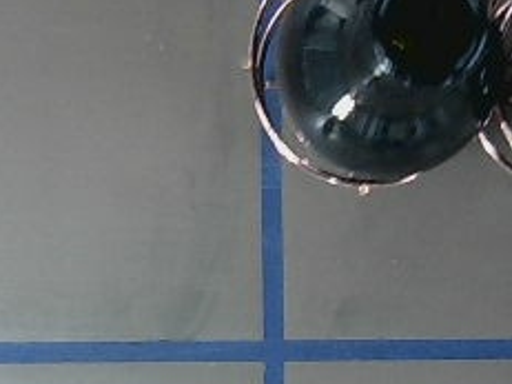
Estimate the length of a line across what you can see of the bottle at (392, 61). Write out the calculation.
Physical size ≈ 6.8 cm
Endpoints: (280, 61), (502, 61)
Apparent size = 502 − 280 = 222 px
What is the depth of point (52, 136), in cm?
47.6
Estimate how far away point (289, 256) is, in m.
0.48
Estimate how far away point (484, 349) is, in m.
0.48
